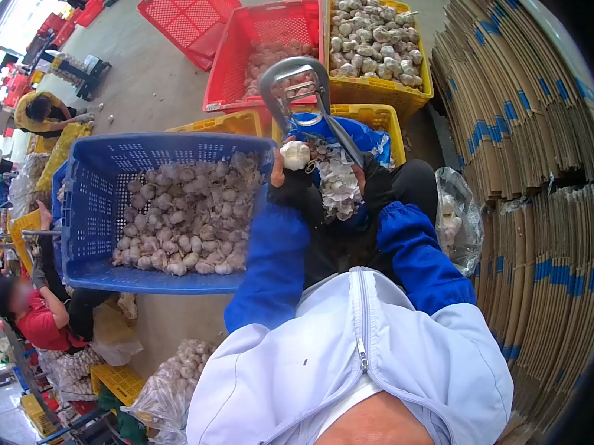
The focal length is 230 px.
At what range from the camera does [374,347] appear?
0.217 meters

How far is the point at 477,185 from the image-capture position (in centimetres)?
59.6

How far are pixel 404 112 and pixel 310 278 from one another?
0.749m

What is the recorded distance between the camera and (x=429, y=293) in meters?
0.320

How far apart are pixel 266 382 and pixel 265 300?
0.172 meters

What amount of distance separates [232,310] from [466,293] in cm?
39.4

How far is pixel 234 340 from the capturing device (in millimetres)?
271

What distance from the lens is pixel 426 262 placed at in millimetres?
362

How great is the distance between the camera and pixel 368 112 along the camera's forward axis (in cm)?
63.1

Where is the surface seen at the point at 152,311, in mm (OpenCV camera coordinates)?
(-822, 528, 1056)

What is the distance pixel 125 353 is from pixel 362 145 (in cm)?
160.6

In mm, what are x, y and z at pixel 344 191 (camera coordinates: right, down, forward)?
(115, -75, 543)

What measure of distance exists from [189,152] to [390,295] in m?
0.622

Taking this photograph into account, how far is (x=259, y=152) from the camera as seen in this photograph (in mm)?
608

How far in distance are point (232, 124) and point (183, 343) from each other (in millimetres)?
1028

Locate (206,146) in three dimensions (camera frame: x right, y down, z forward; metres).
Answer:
(-0.244, -0.210, 0.566)

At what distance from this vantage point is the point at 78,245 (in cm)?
38.4

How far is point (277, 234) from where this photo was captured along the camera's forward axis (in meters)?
0.394
